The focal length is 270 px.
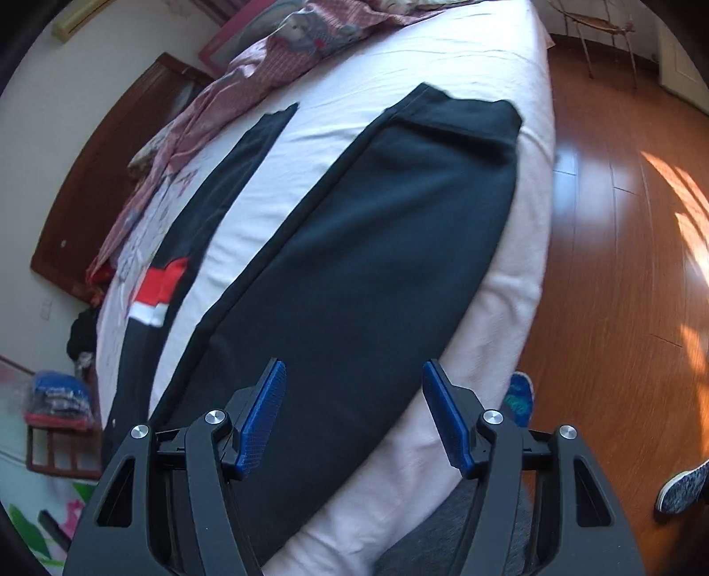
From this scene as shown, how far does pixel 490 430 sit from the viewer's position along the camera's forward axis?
0.219ft

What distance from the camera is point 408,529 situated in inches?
5.43

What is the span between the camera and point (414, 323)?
6.24 inches

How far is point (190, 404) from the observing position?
229 millimetres

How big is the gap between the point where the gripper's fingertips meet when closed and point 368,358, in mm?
35

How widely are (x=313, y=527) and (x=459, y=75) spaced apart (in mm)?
444

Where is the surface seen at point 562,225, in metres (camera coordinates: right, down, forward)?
(0.565, -0.192, 0.566)

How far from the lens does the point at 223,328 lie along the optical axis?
22.2cm

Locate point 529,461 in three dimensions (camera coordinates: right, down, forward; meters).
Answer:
(0.054, 0.050, 0.060)

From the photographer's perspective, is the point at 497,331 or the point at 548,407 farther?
the point at 548,407

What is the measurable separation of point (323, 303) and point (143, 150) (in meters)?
1.542

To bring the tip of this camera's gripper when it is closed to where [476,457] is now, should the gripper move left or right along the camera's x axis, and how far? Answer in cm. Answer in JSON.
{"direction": "right", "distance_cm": 3.3}

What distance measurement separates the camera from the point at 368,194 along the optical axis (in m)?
0.203

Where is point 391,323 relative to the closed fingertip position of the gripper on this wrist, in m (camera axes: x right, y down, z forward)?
(0.021, -0.020, 0.035)

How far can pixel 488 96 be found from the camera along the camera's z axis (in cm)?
19.1

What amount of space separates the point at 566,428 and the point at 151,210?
115.0 centimetres

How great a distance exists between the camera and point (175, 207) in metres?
0.566

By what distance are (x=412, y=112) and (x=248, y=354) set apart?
0.250 m

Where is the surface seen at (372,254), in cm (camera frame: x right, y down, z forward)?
(1.2, -2.9, 18.6)

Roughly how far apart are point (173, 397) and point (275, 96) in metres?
0.606

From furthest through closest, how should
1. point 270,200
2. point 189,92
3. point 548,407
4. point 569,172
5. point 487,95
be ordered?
1. point 189,92
2. point 569,172
3. point 548,407
4. point 270,200
5. point 487,95

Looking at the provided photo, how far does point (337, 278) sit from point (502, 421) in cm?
14.5

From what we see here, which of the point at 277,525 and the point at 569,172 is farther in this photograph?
the point at 569,172

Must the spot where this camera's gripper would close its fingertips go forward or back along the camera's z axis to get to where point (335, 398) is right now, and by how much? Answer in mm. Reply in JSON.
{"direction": "forward", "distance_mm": 34}

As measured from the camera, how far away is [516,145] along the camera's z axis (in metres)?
0.166

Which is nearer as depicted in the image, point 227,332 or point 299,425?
point 299,425

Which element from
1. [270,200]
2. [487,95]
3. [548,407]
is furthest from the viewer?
[548,407]
